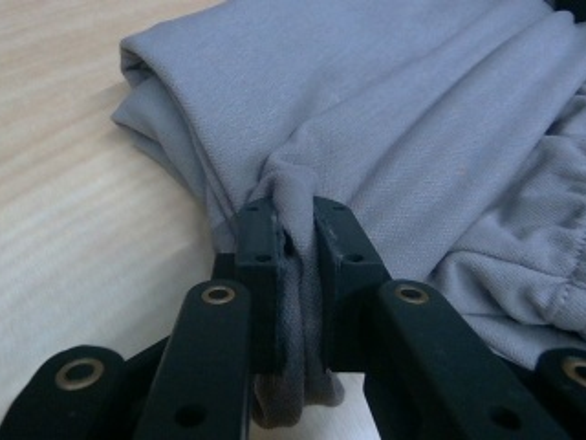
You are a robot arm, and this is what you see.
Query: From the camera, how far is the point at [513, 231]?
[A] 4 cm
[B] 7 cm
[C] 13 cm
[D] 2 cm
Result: C
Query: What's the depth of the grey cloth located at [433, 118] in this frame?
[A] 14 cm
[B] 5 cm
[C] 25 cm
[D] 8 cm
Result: A
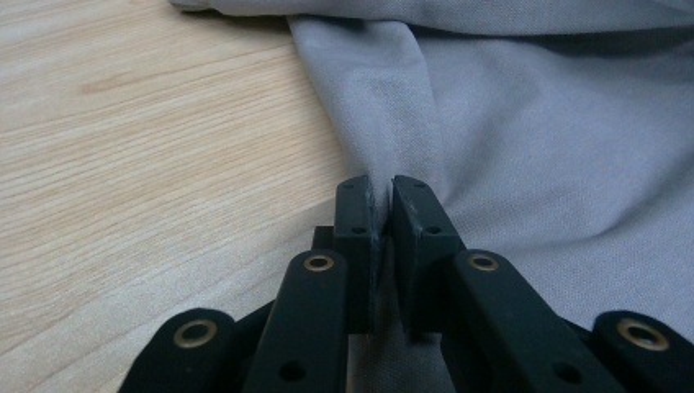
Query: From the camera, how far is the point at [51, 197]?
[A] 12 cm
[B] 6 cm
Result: A
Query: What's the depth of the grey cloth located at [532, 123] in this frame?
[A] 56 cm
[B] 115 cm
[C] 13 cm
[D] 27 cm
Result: C
